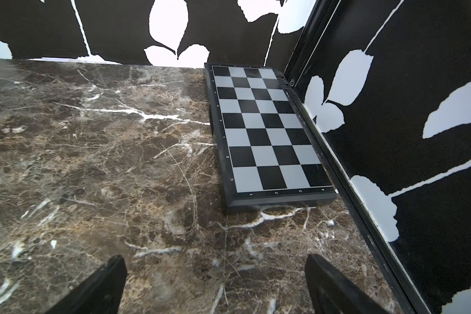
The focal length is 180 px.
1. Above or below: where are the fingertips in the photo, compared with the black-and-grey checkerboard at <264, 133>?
Below.
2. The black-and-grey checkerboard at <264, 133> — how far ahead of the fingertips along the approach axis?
Around 19.6 centimetres.
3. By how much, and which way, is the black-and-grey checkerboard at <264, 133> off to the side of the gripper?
Right: 7.5 centimetres.
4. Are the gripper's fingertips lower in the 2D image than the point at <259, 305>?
No.
